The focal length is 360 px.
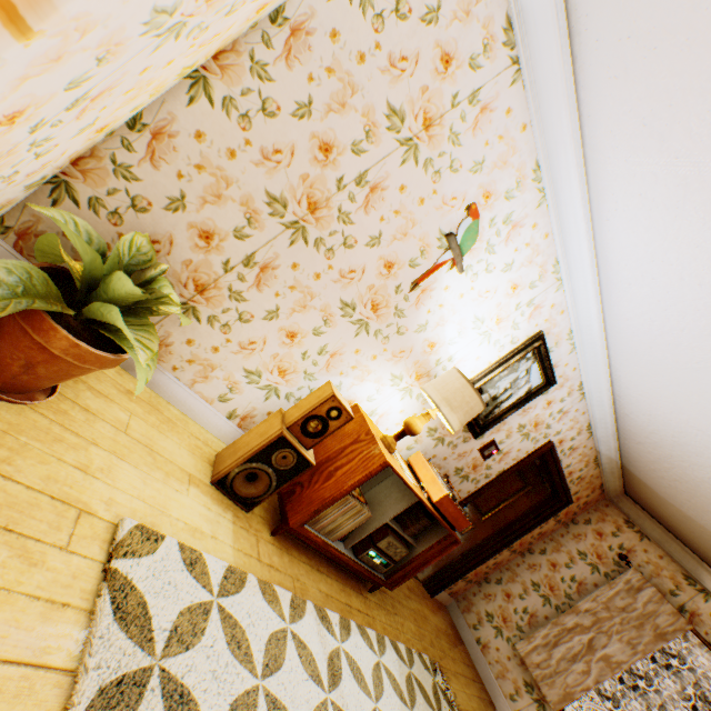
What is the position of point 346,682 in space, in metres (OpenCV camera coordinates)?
(-0.06, 1.97, 2.14)

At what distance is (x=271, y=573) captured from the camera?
2.22 metres

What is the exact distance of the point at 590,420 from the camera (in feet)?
13.8

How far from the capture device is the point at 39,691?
989 millimetres

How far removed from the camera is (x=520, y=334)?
315cm

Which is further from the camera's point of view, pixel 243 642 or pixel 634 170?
pixel 634 170

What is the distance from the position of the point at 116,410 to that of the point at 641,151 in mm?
3248

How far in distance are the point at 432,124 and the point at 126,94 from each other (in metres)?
1.56

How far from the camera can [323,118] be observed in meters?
1.89

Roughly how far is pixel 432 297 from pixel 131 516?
7.32ft

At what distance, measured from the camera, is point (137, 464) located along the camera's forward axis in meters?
1.81

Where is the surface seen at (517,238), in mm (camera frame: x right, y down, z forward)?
(1201, -871, 2641)

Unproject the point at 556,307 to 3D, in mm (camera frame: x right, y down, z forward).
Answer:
(1760, -424, 3121)

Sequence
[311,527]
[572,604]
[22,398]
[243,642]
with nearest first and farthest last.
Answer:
[22,398]
[243,642]
[311,527]
[572,604]

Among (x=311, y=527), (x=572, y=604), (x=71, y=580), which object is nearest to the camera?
(x=71, y=580)

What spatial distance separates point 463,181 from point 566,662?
5.75 meters

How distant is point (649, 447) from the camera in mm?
3893

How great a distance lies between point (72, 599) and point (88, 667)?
0.71ft

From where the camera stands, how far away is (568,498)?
4.95 m

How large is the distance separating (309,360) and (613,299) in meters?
2.55

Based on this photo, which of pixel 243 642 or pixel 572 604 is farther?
pixel 572 604

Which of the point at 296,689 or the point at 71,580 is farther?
the point at 296,689

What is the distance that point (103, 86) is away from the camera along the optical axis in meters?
1.04
